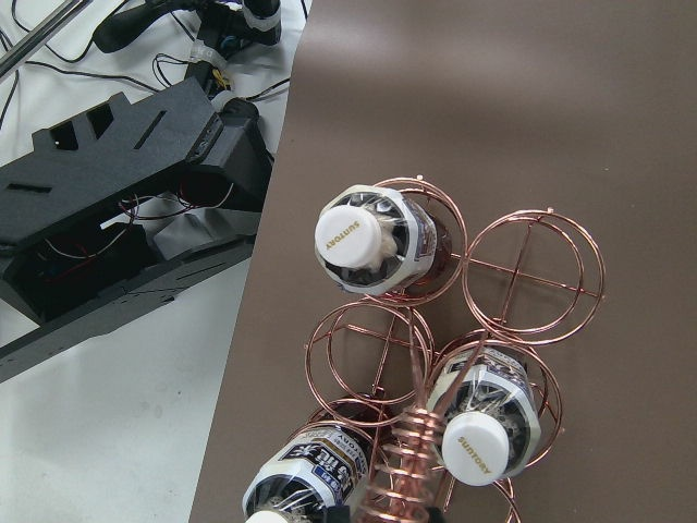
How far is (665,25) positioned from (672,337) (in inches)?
10.09

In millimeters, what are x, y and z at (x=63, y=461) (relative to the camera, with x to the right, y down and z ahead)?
(-356, 246, 630)

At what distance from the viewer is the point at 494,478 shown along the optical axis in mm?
244

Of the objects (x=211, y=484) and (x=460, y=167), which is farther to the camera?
(x=211, y=484)

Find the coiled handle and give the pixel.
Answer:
(408,470)

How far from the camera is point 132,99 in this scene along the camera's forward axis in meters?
0.612

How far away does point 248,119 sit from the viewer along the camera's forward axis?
1.655 feet

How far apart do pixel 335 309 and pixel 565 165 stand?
0.770 ft

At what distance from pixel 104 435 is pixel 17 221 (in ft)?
1.015

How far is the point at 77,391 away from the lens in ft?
2.053

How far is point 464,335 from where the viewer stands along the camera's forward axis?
431mm

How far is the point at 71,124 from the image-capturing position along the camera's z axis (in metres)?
0.506

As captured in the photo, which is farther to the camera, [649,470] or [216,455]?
[216,455]

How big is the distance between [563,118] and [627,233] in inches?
4.35

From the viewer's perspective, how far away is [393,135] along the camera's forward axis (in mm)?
454

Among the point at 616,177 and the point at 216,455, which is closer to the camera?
the point at 616,177

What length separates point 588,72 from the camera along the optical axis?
0.425m

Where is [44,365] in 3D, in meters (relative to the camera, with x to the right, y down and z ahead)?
(-0.383, 0.127, 0.634)
